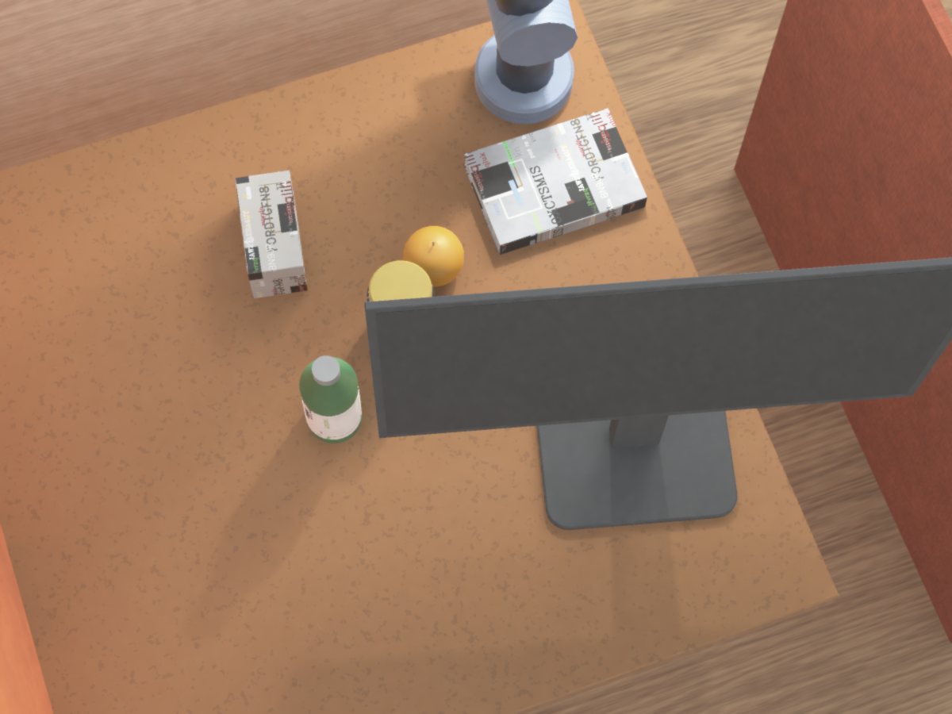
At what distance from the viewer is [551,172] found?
7.301 ft

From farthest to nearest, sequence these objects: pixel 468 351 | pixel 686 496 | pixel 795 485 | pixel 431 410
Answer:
pixel 795 485 → pixel 686 496 → pixel 431 410 → pixel 468 351

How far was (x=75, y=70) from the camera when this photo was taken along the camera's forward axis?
7.799 feet

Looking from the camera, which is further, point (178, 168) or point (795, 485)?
point (795, 485)

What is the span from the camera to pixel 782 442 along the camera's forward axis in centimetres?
290.4

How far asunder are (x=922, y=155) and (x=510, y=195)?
53.1 cm

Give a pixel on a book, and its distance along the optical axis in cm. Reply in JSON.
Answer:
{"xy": [554, 181], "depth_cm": 222.1}

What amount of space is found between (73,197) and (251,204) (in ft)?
0.79

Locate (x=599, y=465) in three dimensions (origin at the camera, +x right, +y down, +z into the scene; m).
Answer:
(0.141, 0.124, 2.110)

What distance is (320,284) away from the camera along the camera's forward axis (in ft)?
7.21

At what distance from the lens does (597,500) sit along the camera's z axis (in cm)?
209.5

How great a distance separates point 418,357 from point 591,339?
16.7 centimetres

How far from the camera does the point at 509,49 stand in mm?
2118

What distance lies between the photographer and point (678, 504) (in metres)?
2.09

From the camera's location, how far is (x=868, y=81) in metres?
2.40

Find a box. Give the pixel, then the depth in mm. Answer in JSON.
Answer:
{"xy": [270, 234], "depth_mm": 2139}

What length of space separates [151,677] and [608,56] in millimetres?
1535

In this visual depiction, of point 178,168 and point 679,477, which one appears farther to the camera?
point 178,168

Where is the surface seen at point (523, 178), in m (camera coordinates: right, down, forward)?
(0.057, -0.216, 2.222)
